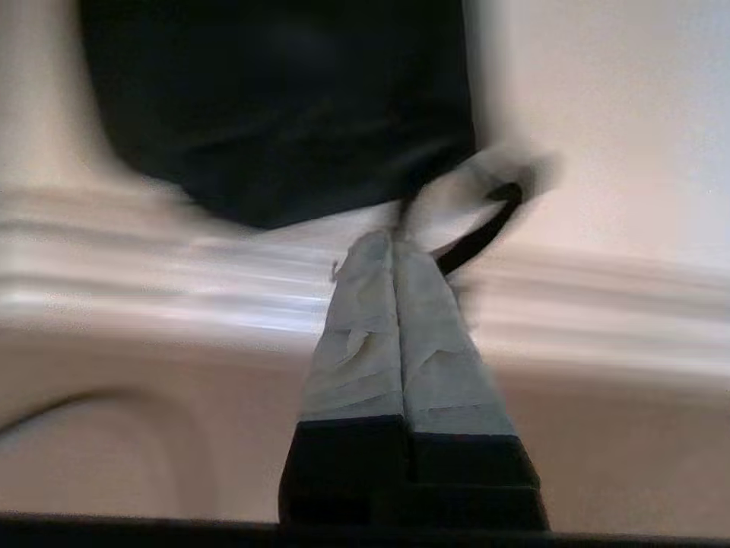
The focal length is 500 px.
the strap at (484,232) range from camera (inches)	18.1
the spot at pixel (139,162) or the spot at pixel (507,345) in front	spot at pixel (139,162)
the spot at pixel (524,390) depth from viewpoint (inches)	22.4
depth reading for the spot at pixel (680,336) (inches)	20.5
